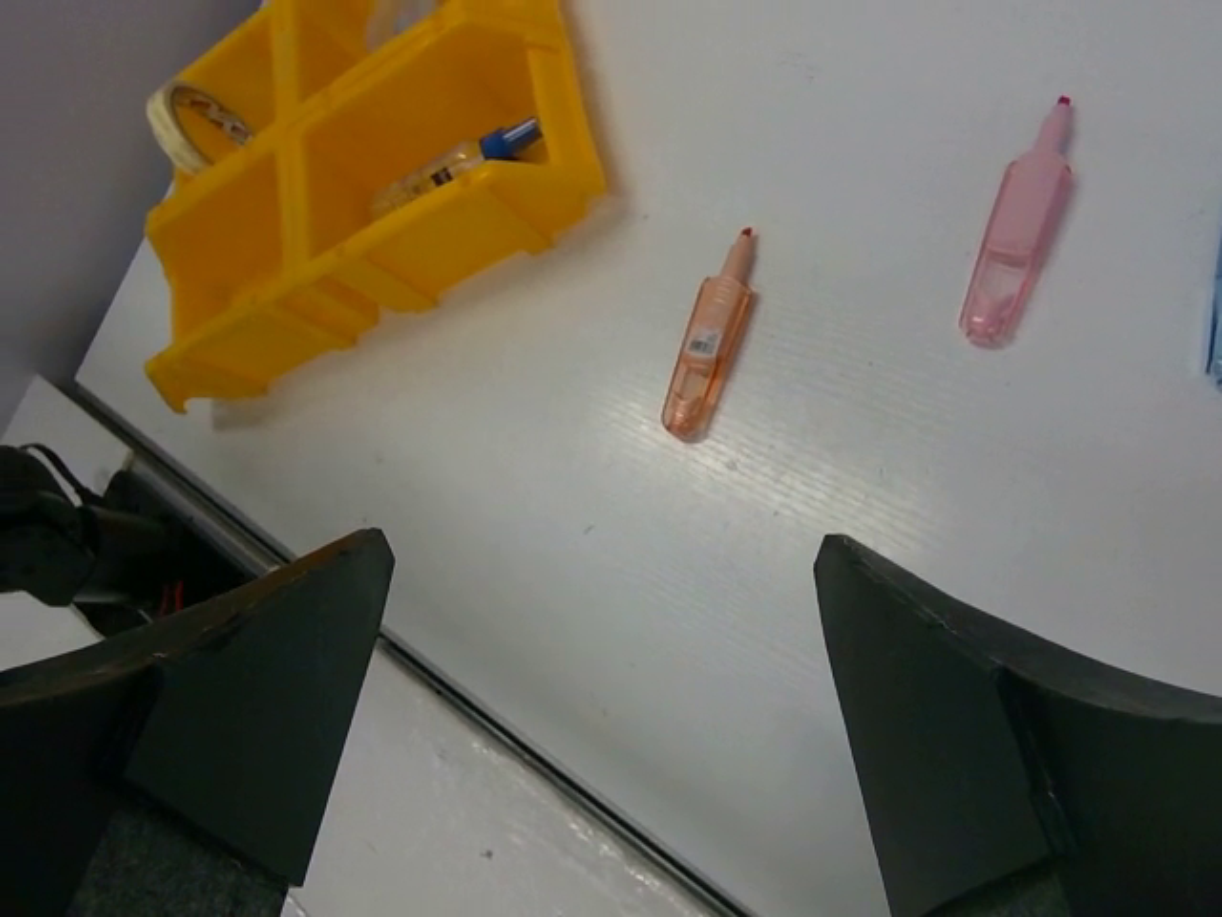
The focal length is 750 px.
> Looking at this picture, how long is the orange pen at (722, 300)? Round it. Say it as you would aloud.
Twelve centimetres.
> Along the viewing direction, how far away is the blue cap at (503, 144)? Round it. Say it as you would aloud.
Forty-five centimetres.
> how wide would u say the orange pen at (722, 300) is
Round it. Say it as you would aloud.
Three centimetres.
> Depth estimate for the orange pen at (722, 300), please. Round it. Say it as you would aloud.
Thirty-eight centimetres.
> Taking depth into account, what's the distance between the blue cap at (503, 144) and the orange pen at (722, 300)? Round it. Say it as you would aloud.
Eighteen centimetres.
